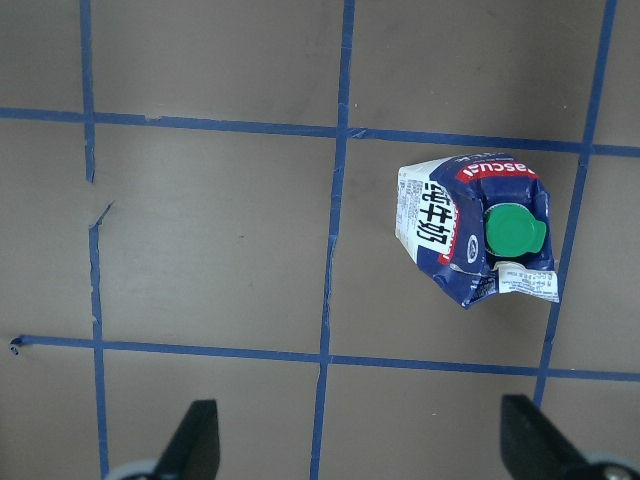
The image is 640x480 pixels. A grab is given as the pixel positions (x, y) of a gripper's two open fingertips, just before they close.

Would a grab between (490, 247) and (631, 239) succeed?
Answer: No

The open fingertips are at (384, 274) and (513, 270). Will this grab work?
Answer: No

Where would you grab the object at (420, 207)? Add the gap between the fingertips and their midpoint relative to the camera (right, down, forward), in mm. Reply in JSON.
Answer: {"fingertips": [[430, 287], [558, 228]], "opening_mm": 88, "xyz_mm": [107, 14, 294]}

